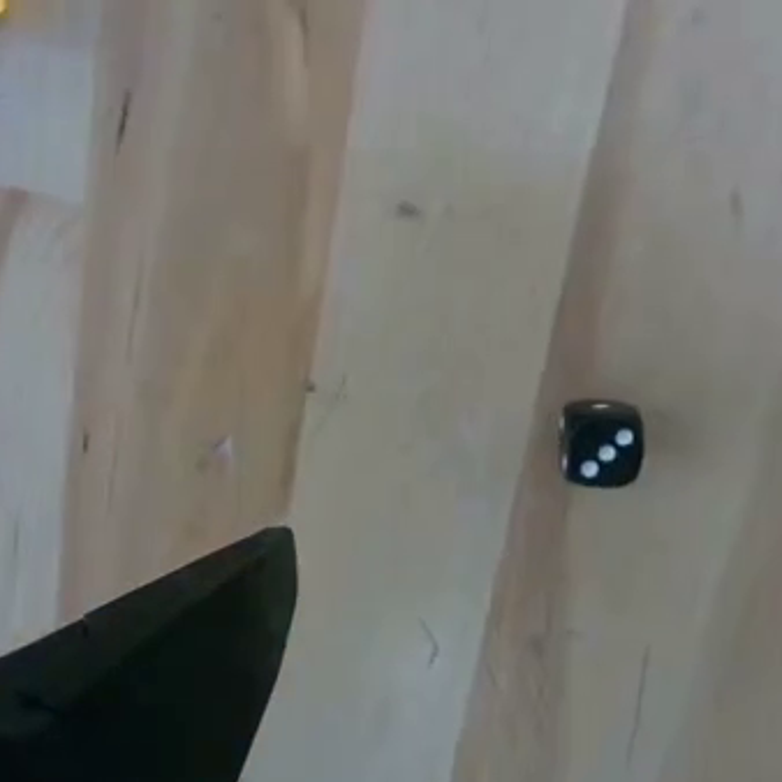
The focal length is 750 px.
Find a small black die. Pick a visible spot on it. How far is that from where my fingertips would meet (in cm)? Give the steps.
Where the fingertips would meet: at (566, 554), depth: about 11.0 cm
Small black die: at (600, 445), depth: about 13.5 cm
Ahead = object depth - fingertip depth = 13.5 - 11.0 = 2.5 cm
Right of the fingertips: about 0.8 cm
Down from the fingertips: about -1.5 cm
Distance = sqrt(ahead^2 + right^2 + down^2) = sqrt(2.5^2 + 0.8^2 + (-1.5)^2) = 3.0 cm
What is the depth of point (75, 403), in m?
0.141
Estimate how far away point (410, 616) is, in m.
0.155
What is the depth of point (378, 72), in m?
0.128
